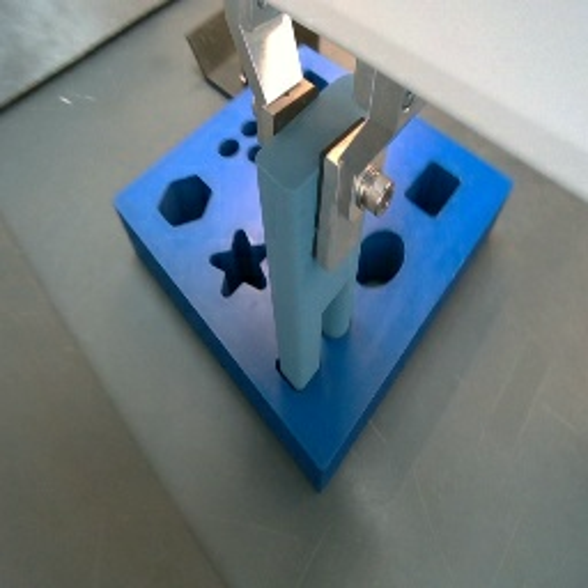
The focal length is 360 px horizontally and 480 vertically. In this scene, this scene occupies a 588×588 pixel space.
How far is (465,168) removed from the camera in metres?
0.29

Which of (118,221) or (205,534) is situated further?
(118,221)

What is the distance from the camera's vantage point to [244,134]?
326 mm

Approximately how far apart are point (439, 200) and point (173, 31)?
1.289 ft

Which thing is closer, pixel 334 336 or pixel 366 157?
pixel 366 157

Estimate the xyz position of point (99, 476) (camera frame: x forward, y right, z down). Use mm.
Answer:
(234, -123, 89)

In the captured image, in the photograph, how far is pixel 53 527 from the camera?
0.726 feet

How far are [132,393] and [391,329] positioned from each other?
0.19m

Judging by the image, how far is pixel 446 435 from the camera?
253 millimetres

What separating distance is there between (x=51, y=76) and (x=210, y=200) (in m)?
0.32

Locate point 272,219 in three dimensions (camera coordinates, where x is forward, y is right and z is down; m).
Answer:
(0.128, -0.005, -0.021)

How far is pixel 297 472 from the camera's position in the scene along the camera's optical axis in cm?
24.6

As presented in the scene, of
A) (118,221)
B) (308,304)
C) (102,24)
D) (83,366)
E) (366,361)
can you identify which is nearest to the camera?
(308,304)

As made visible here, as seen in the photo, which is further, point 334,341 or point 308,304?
point 334,341

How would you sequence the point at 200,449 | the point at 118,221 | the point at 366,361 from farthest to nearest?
the point at 118,221 > the point at 200,449 > the point at 366,361

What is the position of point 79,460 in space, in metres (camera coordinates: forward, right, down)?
(0.238, -0.139, 0.082)

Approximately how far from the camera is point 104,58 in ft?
1.51

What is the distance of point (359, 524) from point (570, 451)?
5.99 inches

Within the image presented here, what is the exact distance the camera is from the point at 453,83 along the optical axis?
0.07 metres

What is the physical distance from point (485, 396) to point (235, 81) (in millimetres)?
353

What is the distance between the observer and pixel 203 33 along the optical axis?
0.41 meters

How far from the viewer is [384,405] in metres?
0.26

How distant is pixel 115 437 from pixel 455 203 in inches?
11.19
